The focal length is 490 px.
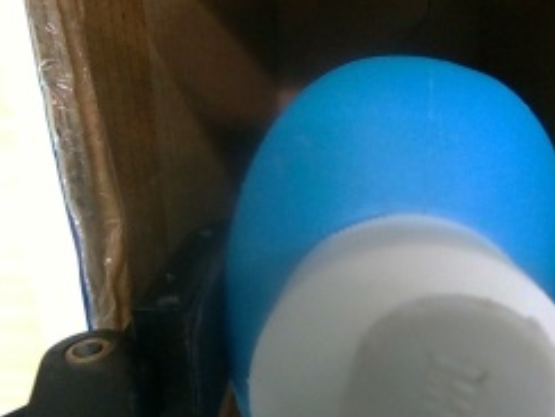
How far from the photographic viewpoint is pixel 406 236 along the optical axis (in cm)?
6.3

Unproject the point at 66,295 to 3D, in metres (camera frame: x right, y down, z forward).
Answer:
(-0.126, 0.053, 0.308)

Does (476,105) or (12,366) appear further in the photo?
(12,366)

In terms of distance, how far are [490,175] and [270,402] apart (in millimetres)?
46

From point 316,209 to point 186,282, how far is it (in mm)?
24

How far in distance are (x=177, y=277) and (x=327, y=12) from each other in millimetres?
220

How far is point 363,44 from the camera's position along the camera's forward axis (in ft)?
0.871

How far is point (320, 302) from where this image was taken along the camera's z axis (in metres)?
0.060

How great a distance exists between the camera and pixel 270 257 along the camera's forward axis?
0.255ft

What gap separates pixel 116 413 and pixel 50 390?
0.034 ft

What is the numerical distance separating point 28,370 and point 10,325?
3.4 centimetres

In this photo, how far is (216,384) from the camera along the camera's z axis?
0.083m

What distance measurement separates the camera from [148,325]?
0.242 ft

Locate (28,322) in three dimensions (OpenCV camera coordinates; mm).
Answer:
(-154, 72, 320)

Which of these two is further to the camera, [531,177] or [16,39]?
[16,39]

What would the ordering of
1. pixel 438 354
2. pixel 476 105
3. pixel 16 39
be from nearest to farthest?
pixel 438 354 < pixel 476 105 < pixel 16 39

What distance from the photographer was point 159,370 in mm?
75

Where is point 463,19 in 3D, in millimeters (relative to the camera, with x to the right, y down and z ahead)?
(98, -99, 252)

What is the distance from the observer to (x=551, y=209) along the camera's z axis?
0.077 metres

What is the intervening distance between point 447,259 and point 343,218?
0.018 m

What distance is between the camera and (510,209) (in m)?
0.073

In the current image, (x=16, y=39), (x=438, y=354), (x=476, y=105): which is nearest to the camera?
(x=438, y=354)
